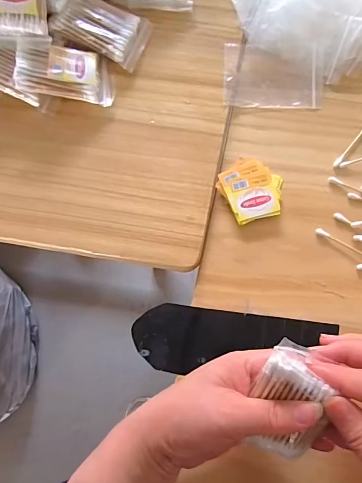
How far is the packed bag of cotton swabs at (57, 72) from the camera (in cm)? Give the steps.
Endpoints: (14, 69), (112, 86)
Physical span ≈ 9.8 cm
Apparent span = √((112 − 14)² + (86 − 69)²) = 99 px
Focal length ≈ 370 px
Distance = focal length × physical span / apparent span = 370 × 9.8 / 99 = 36.6 cm
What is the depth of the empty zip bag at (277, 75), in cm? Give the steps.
Endpoints: (223, 80), (322, 80)
Physical span ≈ 10.1 cm
Apparent span = 322 − 223 = 99 px
Distance = focal length × physical span / apparent span = 370 × 10.1 / 99 = 37.7 cm
